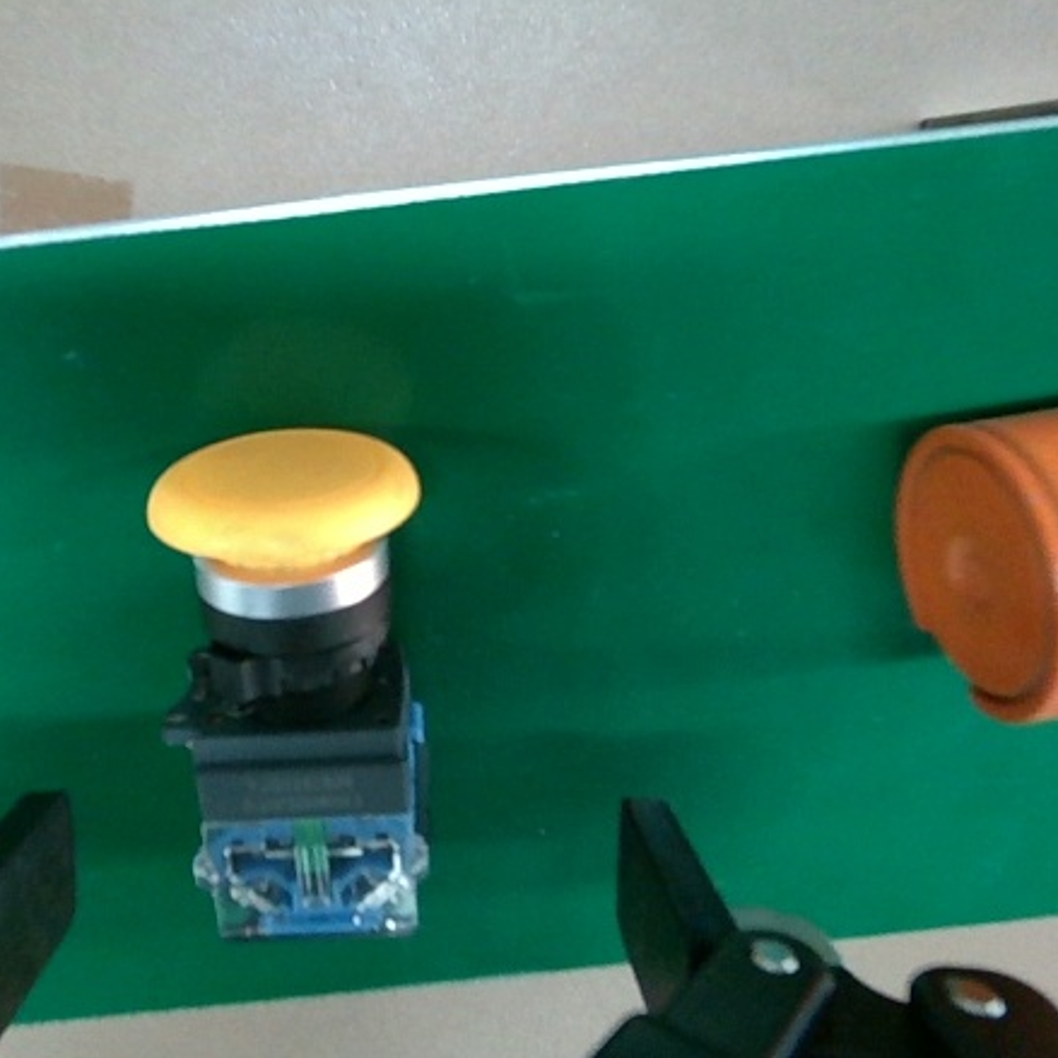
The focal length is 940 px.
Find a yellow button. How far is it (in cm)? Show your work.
Position in the image: (273, 502)
Edge pixels: (147, 519), (417, 483)
Size in pixels = √((417 - 147)² + (519 - 483)²) = 272 px
Actual size ≈ 4.1 cm
Distance from the camera = focal length · actual size / size in pixels = 940 · 4.1 / 272 = 14.2 cm
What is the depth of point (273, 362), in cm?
14.6
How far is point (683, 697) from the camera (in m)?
0.16
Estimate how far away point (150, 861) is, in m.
0.17
